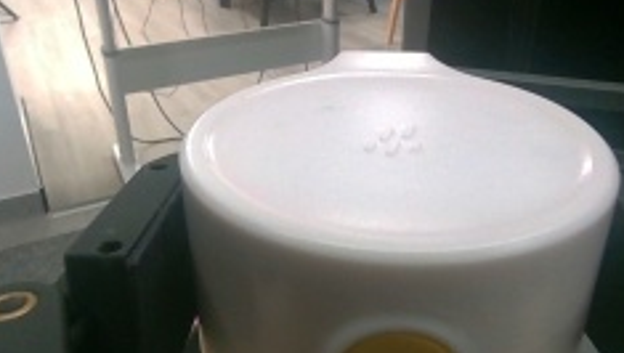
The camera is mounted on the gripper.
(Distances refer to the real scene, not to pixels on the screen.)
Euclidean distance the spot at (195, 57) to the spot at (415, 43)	0.71 m
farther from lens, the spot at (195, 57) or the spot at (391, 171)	the spot at (195, 57)
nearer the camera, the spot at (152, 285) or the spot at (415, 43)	the spot at (152, 285)
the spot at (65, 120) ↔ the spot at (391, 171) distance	2.45 m
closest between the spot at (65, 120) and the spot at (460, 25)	the spot at (460, 25)
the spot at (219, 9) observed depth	3.35 m
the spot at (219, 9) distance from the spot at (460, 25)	2.18 m
